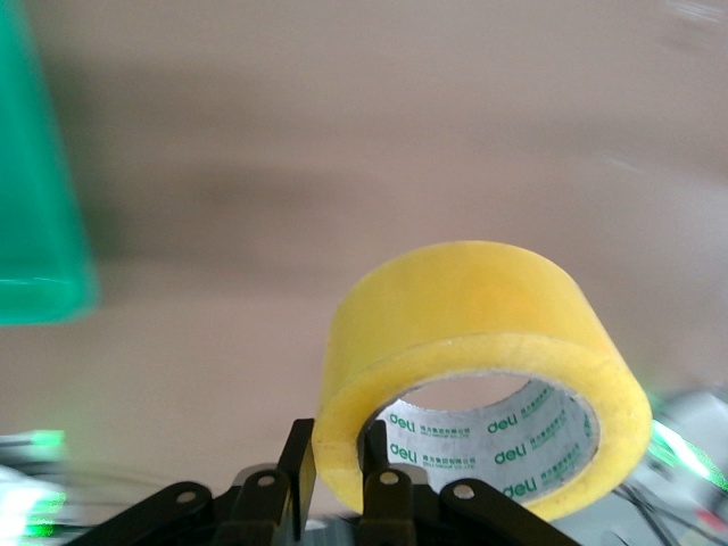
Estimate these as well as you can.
- The tape at <477, 329> — depth (inches)?
- About 4.5 inches.
- Quick check: how far is the spot at pixel <553, 69> from the tape at <477, 329> (inches)?
- About 14.2 inches.
- depth check: the spot at pixel <257, 40> vs the spot at pixel <584, 325>, which is farther
- The spot at pixel <257, 40>.
